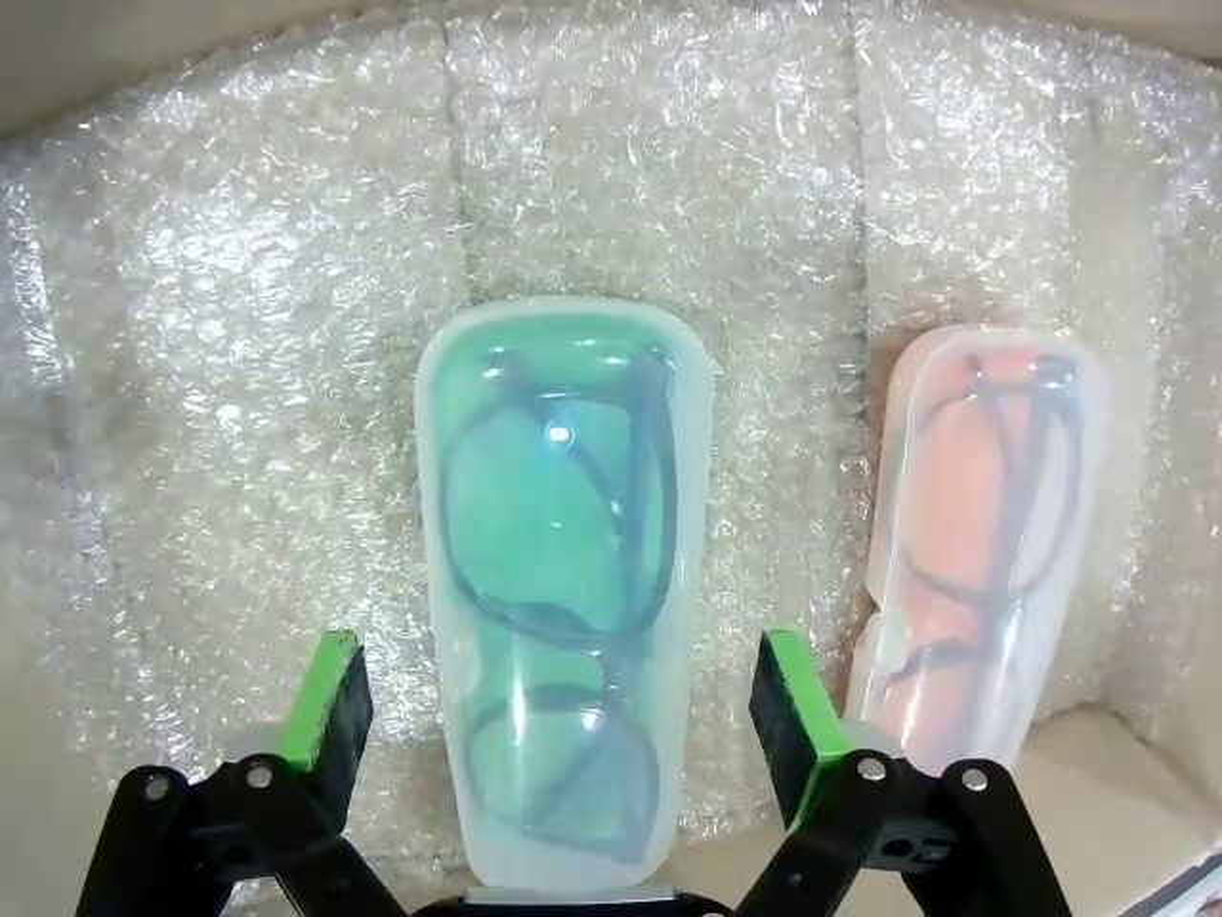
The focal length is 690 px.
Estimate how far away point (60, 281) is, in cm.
12.7
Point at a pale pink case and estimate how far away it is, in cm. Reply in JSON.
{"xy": [984, 535], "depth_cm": 15.3}
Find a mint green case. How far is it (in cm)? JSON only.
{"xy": [562, 572], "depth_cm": 14.3}
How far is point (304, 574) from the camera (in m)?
0.16
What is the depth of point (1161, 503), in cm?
17.9
